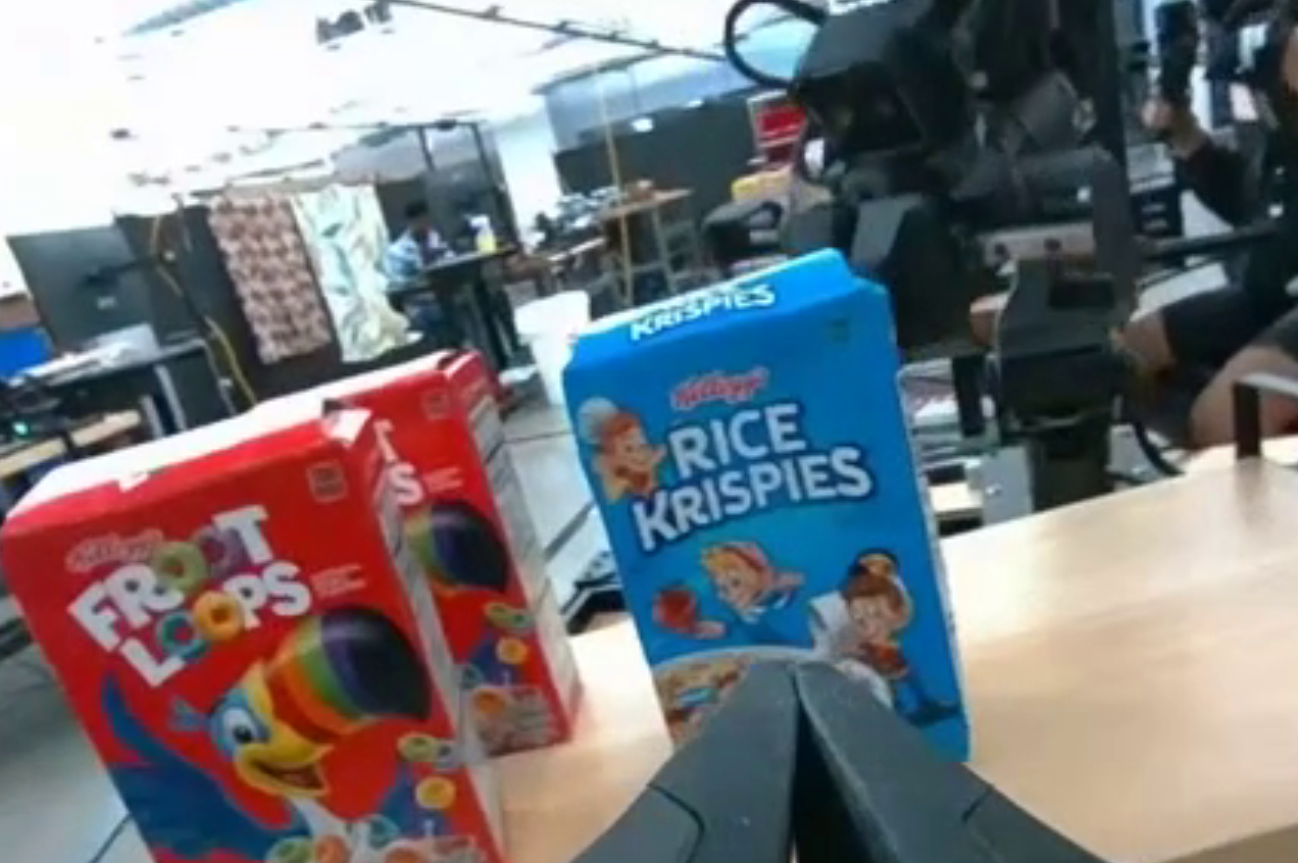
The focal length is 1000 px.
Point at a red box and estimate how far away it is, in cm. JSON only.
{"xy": [206, 561], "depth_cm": 20.3}
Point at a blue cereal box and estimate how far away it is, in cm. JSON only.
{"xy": [733, 381], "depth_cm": 22.0}
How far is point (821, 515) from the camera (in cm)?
22.8
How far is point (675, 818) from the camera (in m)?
0.070
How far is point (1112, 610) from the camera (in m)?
0.310
